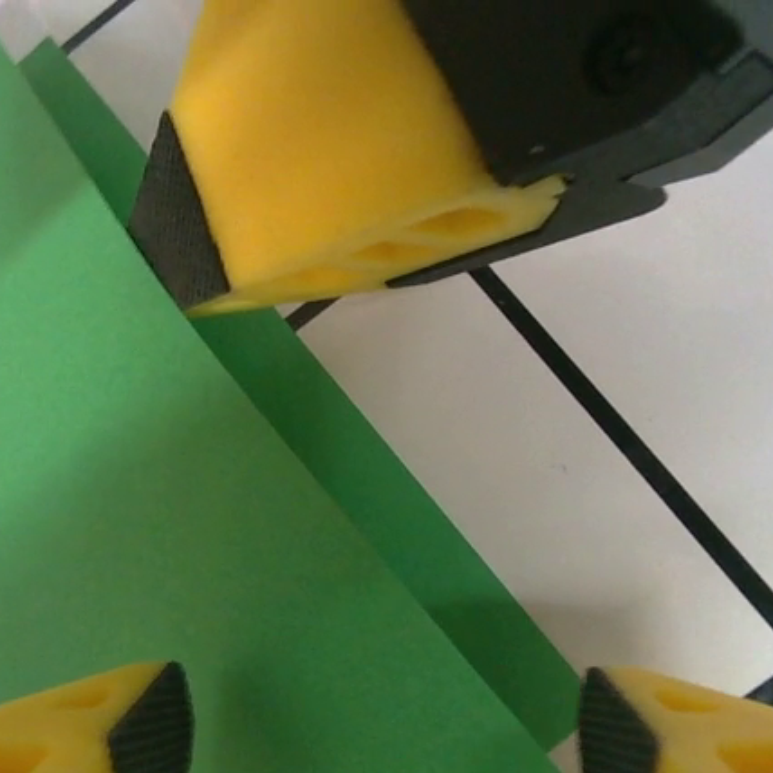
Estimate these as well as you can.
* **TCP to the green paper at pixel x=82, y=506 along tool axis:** 2.4 centimeters
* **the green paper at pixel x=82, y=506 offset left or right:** 4.6 centimeters left
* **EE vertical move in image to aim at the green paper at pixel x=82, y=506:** up
